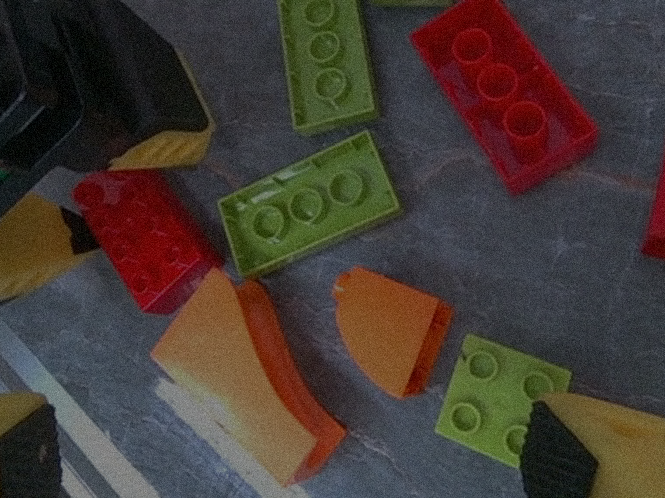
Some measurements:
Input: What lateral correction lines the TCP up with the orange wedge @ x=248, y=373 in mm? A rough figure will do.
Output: 13 mm left
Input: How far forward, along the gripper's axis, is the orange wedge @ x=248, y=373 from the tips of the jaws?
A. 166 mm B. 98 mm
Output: B.
